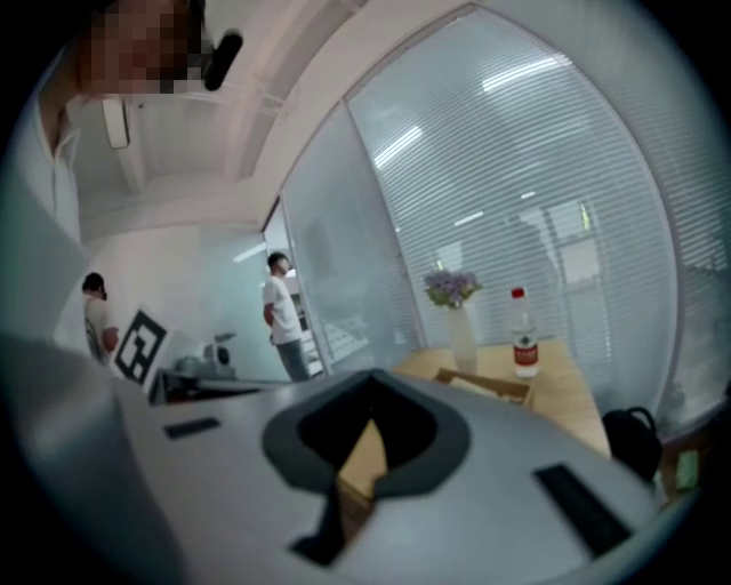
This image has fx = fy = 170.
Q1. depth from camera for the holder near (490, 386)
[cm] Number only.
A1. 27.4

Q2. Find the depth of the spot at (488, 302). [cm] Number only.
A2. 56.3

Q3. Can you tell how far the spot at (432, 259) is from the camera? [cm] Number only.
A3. 68.9

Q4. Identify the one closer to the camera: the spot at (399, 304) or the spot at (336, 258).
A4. spot at (399, 304)

